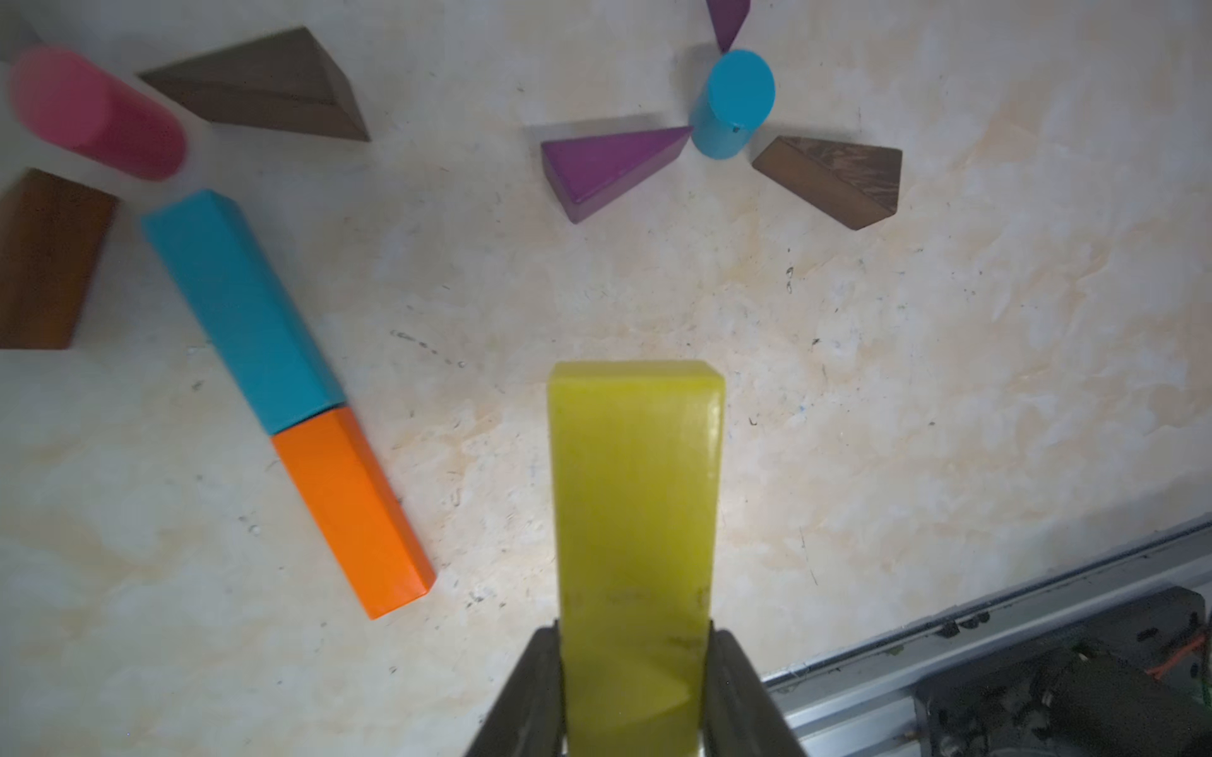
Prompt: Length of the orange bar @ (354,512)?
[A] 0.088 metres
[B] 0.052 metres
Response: A

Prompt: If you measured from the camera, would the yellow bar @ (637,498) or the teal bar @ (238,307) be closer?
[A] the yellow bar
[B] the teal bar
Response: A

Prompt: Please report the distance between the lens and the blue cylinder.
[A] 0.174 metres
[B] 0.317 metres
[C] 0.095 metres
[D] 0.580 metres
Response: A

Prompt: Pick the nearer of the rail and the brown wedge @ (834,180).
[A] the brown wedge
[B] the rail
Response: A

